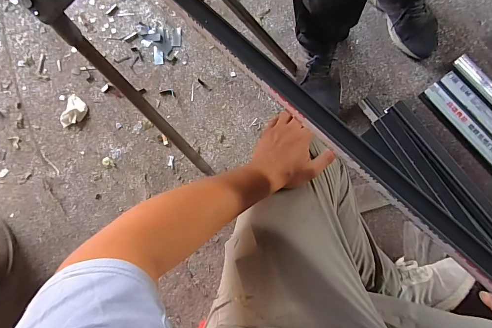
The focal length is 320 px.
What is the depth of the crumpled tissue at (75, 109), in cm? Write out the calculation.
Edge pixels: (78, 96), (64, 128)
Physical size ≈ 9.0 cm
Size in the image = √((78 - 64)² + (128 - 96)²) = 35 px
Distance from the camera = focal length × physical size / size in the image = 320 × 9.0 / 35 = 82.3 cm
